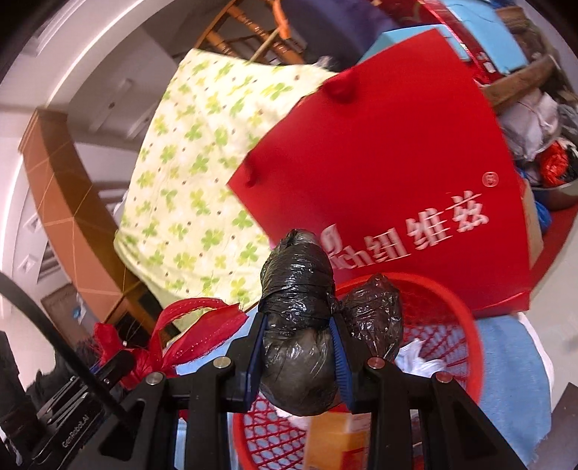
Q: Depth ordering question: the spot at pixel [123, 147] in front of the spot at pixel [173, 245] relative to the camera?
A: no
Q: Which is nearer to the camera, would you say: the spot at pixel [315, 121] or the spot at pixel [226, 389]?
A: spot at pixel [226, 389]
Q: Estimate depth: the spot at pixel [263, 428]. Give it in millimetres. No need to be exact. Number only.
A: 181
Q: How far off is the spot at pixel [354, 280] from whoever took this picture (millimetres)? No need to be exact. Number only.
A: 250
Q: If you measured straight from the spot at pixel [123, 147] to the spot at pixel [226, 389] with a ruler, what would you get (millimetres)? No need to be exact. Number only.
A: 3739
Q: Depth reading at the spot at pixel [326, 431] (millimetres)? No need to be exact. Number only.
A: 135
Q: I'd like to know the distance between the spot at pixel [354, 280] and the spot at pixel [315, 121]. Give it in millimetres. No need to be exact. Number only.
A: 175
